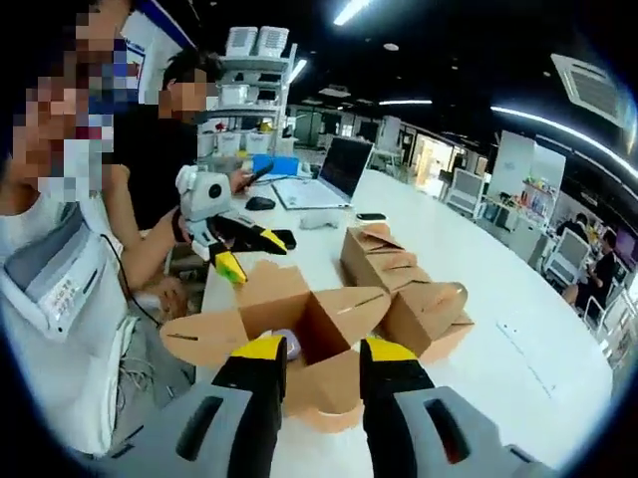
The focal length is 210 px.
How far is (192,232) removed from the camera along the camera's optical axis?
0.258 m

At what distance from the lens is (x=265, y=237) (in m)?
0.305

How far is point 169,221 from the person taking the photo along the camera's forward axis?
30.9 centimetres

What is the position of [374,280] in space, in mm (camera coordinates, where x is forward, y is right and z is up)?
(329, 83, -64)

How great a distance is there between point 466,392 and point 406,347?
0.469ft

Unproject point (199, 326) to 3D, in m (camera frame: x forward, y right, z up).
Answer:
(0.169, -0.121, -0.084)

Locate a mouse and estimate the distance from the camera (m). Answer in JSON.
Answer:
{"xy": [261, 203], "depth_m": 0.667}

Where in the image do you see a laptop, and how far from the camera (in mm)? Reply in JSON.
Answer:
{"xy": [339, 167], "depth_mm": 866}

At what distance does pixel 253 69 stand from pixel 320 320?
2.694 metres

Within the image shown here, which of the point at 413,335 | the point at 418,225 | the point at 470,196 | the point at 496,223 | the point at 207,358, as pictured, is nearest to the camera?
the point at 207,358

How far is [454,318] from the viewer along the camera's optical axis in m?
0.220

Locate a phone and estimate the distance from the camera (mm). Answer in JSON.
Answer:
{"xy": [371, 216], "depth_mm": 721}

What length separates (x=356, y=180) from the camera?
749 mm

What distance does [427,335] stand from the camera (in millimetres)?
218

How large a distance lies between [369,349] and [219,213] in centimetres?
30.1

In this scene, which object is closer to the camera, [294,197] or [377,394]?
[377,394]

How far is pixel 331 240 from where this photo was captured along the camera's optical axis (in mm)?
560

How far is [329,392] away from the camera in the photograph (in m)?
0.146

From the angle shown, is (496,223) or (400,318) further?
(496,223)

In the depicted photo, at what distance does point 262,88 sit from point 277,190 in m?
3.158

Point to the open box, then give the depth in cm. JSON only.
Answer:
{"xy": [304, 319], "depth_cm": 28.2}
